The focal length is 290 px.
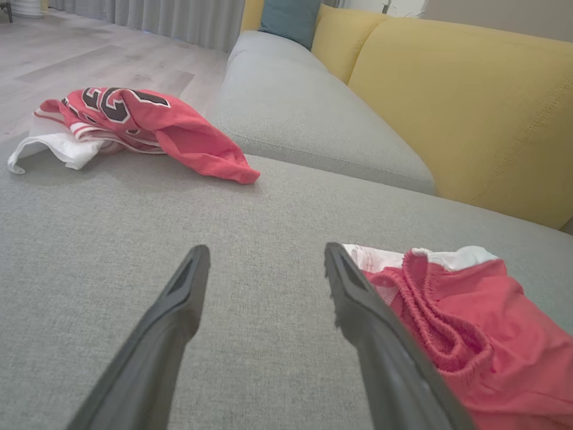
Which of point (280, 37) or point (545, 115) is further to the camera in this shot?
point (280, 37)

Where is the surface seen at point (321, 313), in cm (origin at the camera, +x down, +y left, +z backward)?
(7.7, -2.7, -22.7)

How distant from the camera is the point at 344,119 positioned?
77.1 centimetres

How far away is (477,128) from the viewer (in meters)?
0.700

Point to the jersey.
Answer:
[145, 128]

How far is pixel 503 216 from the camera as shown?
53.3 cm

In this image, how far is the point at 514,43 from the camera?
2.272 ft

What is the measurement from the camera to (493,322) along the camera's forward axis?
21.5cm

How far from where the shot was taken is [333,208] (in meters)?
0.358

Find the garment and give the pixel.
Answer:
(487,334)

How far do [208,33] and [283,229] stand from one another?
3.637 m

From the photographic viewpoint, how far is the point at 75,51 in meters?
1.860

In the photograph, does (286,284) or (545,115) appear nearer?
(286,284)

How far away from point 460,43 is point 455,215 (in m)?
0.657

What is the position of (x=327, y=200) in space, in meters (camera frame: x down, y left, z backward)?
(-0.017, -0.051, -0.371)

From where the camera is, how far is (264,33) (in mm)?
2327

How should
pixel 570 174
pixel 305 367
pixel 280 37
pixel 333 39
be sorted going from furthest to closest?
pixel 280 37
pixel 333 39
pixel 570 174
pixel 305 367

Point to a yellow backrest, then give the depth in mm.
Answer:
(480,108), 706 mm

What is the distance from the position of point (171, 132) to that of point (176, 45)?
10.415 ft

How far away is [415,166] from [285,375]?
663 mm
